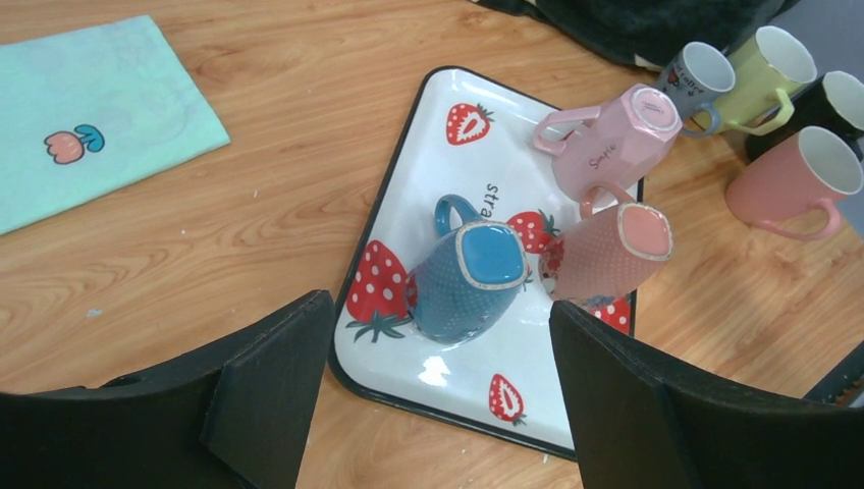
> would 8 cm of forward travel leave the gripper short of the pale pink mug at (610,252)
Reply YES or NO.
YES
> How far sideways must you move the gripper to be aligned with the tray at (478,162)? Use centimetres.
3.5 cm to the right
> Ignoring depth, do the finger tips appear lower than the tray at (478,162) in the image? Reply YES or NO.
YES
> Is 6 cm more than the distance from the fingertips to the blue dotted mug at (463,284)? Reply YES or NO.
NO
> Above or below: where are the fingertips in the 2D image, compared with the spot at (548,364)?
above
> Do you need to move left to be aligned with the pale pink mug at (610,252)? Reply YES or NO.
NO
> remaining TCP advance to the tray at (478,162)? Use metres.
0.279 m
